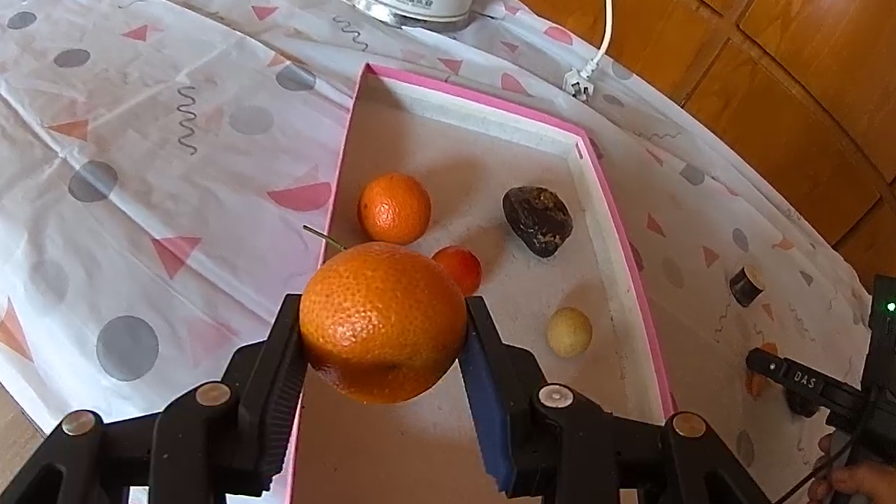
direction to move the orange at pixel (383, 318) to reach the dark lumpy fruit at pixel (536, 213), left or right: right
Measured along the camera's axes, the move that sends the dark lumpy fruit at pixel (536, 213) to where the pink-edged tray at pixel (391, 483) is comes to 89 mm to the left, 106 mm down and 105 mm back.
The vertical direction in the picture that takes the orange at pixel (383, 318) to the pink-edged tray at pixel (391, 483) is down.
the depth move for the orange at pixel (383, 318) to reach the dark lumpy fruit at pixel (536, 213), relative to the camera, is farther
